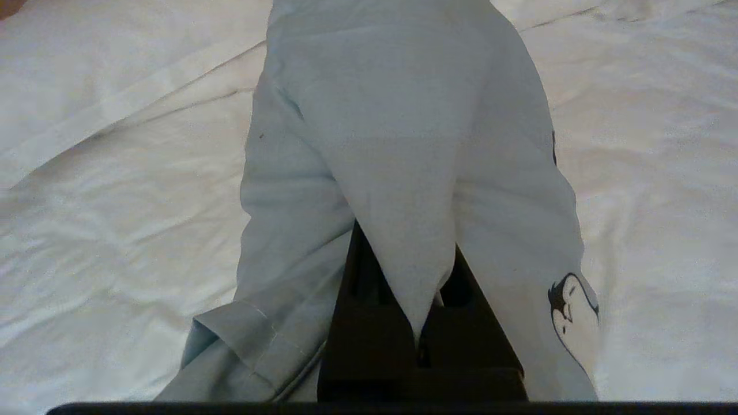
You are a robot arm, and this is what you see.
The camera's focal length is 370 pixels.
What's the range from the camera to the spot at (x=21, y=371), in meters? around 0.526 metres
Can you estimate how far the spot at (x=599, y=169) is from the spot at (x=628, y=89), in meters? around 0.255 metres
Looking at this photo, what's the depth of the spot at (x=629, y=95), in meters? around 0.747 metres
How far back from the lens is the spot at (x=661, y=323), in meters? around 0.464 metres
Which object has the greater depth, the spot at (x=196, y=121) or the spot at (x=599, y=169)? the spot at (x=196, y=121)
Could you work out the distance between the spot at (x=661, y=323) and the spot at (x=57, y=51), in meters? around 1.097 metres
